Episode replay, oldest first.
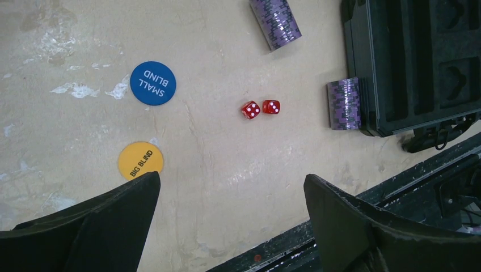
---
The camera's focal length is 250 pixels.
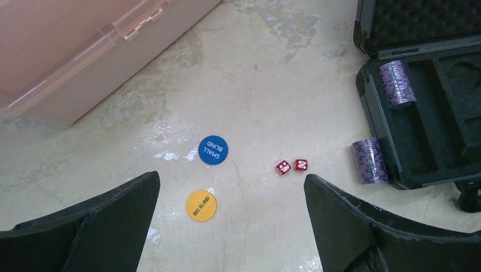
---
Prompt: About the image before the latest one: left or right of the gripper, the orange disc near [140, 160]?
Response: left

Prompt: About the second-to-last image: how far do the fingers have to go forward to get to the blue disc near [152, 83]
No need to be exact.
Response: ~145mm

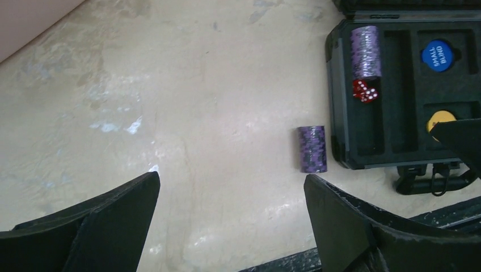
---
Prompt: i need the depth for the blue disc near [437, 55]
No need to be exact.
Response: ~370mm

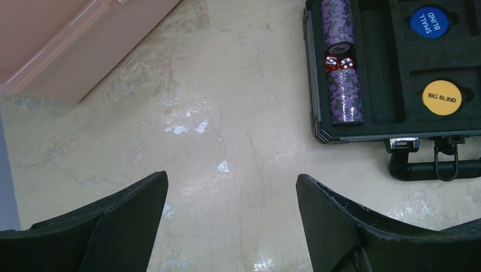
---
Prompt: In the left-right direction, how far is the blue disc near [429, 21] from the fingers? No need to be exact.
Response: right by 265mm

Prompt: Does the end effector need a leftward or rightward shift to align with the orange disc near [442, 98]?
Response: right

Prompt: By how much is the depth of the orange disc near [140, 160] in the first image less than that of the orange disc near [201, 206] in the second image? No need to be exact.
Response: 108mm

